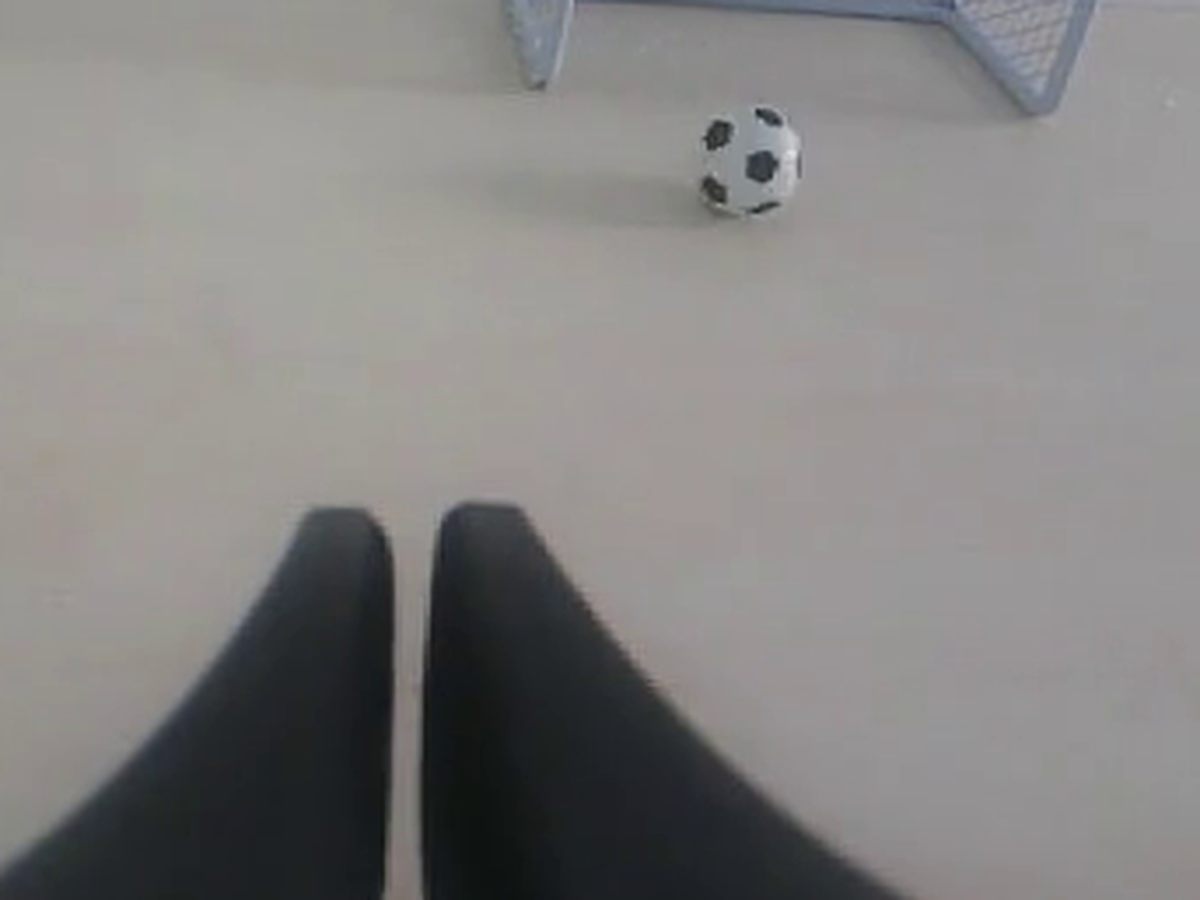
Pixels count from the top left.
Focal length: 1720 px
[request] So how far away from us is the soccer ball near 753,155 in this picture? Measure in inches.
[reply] 21.4
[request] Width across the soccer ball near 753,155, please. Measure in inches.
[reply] 1.2
